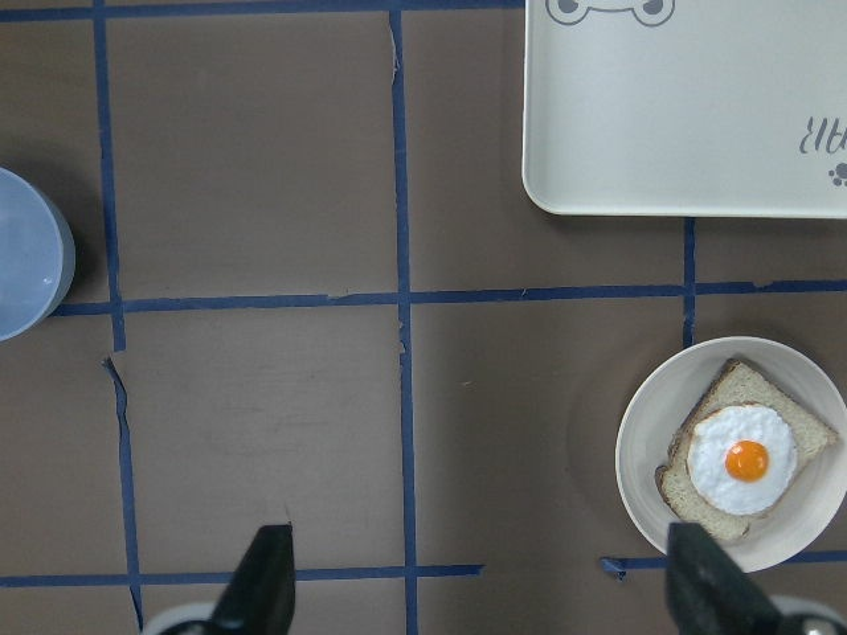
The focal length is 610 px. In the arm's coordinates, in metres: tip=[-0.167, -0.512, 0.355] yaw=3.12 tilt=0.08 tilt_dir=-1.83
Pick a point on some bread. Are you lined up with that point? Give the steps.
Bread: at (739, 384)
Going straight down, the gripper lands at: (437, 373)
Gap right in the image: about 0.246 m
Gap up in the image: about -0.013 m
Image right, in the arm's axes = (cos(yaw), sin(yaw)) = (cos(3.12), sin(3.12)) = (-1.000, 0.022)
Image up, in the arm's axes = (-sin(yaw), cos(yaw)) = (-0.022, -1.000)
Move = gap right * image right + gap up * image up = 0.246 * (-1.000, 0.022) + (-0.013) * (-0.022, -1.000) = (-0.246, 0.018) m
Target = tip + move = (-0.167, -0.512) + (-0.246, 0.018) = (-0.413, -0.494) m
Distance to move = sqrt((-0.246)^2 + 0.018^2) = 0.247 m
Lined up (within 0.02 m)? 0.247 >= 0.02, so no
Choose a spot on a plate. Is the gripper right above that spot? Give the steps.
Plate: at (666, 397)
Going straight down, the gripper lands at: (437, 373)
Gap right in the image: about 0.193 m
Gap up in the image: about -0.025 m
Image right, in the arm's axes = (cos(yaw), sin(yaw)) = (cos(3.12), sin(3.12)) = (-1.000, 0.022)
Image up, in the arm's axes = (-sin(yaw), cos(yaw)) = (-0.022, -1.000)
Move = gap right * image right + gap up * image up = 0.193 * (-1.000, 0.022) + (-0.025) * (-0.022, -1.000) = (-0.192, 0.029) m
Target = tip + move = (-0.167, -0.512) + (-0.192, 0.029) = (-0.359, -0.483) m
Distance to move = sqrt((-0.192)^2 + 0.029^2) = 0.194 m
Lined up (within 0.02 m)? 0.194 >= 0.02, so no
